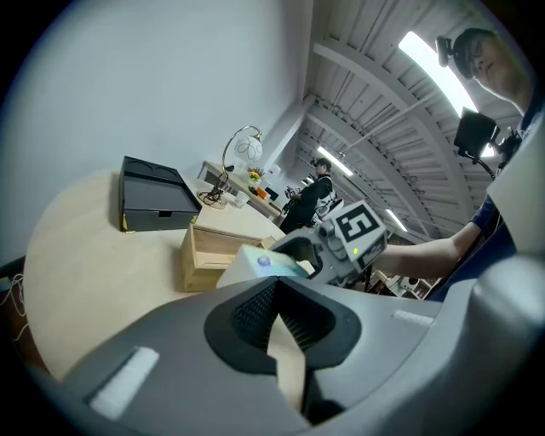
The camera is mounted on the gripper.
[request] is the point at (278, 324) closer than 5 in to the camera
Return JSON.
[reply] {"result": false}
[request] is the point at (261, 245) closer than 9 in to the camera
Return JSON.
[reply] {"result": false}
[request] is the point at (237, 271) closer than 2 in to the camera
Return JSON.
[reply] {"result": false}
